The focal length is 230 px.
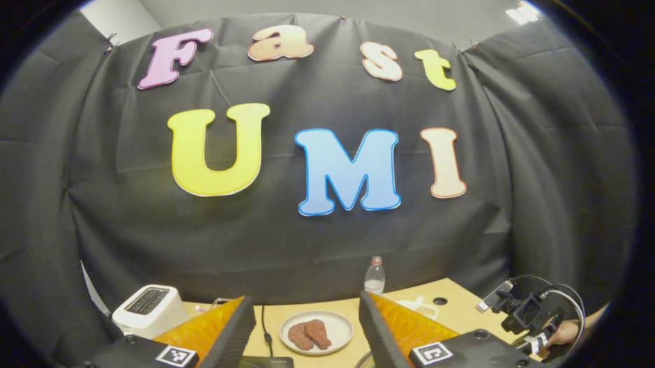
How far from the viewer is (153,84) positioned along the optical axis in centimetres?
59.9

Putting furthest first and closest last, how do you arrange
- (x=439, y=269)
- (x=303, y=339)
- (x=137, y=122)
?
(x=439, y=269) > (x=137, y=122) > (x=303, y=339)

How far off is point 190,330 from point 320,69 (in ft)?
2.87

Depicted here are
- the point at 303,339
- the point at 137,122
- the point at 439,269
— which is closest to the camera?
the point at 303,339

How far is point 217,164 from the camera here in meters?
0.66

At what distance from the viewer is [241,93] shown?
2.218 feet

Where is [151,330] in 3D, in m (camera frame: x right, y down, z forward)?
(-0.390, 0.373, 0.273)

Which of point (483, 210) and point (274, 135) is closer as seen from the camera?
point (274, 135)

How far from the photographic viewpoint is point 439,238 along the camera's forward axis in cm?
79.1

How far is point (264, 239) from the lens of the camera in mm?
682

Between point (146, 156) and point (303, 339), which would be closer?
point (303, 339)

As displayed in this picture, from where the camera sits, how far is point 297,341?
45.6cm

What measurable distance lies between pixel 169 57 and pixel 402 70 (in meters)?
0.98

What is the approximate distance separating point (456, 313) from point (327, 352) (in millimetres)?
443

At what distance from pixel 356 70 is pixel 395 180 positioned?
0.50 m

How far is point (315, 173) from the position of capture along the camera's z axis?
2.365 ft

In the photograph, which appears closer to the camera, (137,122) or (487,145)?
(137,122)

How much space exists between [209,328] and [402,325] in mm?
102

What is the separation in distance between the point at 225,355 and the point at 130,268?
0.90 m

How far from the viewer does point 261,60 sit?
27.32 inches

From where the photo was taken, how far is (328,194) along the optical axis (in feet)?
2.42

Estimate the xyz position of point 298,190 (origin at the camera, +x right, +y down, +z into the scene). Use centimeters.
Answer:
(-9.2, 2.4, 70.1)

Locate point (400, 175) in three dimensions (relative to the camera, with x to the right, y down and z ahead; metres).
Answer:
(0.265, -0.036, 0.782)
